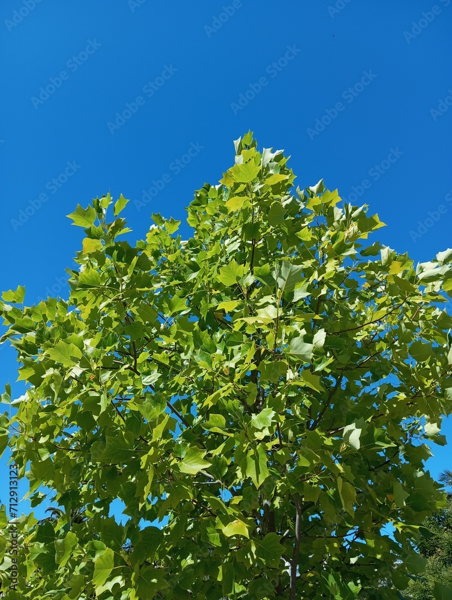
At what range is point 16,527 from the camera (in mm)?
3600

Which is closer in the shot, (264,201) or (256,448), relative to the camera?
(256,448)

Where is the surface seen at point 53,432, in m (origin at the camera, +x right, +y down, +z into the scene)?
(-1.17, 0.90, 2.71)

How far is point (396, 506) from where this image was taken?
8.77 feet

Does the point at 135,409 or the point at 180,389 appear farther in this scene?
the point at 180,389

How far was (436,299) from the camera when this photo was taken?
2.92 metres

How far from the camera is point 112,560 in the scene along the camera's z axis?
2195 mm

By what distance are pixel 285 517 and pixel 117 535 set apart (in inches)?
70.3

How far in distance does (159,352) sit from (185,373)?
0.74m

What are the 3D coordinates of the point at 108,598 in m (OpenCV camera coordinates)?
(-0.72, 1.84, 2.46)

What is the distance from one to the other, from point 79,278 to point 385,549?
2771 mm

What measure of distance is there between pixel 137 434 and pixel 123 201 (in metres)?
1.55

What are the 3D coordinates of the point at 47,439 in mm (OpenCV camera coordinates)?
(-1194, 932, 2668)

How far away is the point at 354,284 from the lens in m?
3.26

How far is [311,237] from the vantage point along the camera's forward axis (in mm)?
3156

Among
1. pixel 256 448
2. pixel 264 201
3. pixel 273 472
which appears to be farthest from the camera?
pixel 264 201

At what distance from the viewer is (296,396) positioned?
2.81 metres

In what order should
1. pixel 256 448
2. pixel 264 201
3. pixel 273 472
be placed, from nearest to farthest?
1. pixel 256 448
2. pixel 273 472
3. pixel 264 201

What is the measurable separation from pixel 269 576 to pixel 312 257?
226cm

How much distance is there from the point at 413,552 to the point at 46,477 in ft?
8.76

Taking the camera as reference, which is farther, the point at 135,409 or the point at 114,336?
the point at 114,336

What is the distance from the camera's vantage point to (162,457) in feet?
7.30

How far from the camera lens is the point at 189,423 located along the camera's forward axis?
3.21 metres
